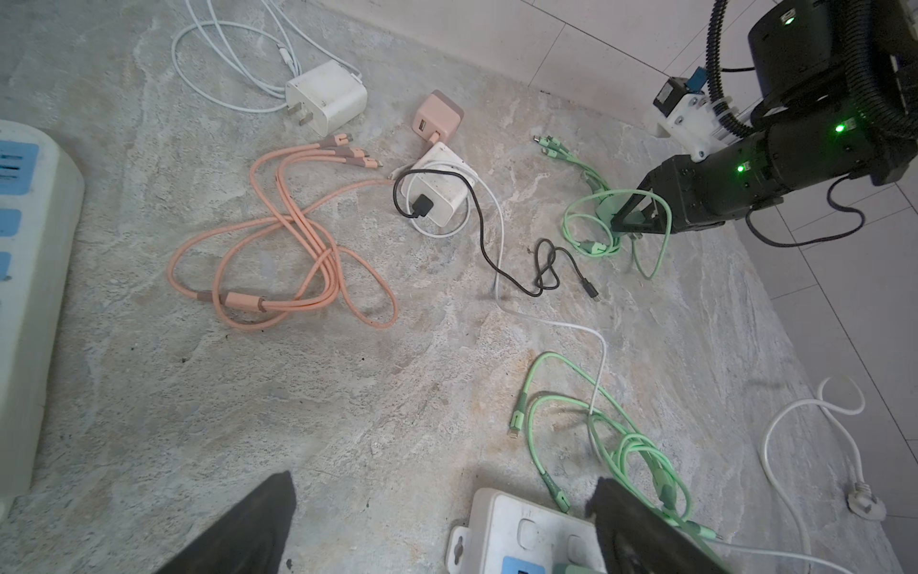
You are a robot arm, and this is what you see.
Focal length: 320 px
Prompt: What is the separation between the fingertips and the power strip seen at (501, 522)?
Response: 15.1 centimetres

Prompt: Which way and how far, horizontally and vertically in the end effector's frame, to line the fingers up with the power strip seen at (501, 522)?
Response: right 4.0 centimetres; down 12.9 centimetres

